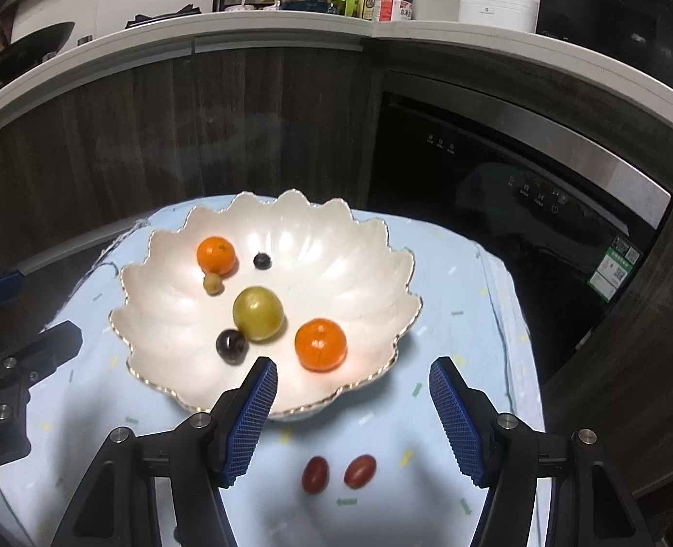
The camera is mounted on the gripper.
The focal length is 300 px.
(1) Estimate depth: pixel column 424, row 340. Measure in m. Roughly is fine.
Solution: Approx. 0.29 m
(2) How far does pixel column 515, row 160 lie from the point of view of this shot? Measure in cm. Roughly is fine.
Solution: Approx. 36 cm
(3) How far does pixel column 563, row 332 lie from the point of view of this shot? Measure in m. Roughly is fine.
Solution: Approx. 0.35 m
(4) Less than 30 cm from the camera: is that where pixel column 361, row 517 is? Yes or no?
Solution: Yes
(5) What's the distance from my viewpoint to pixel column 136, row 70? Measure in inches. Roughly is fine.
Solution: Approx. 14 in
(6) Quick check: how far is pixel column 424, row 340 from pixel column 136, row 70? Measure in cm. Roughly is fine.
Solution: Approx. 62 cm
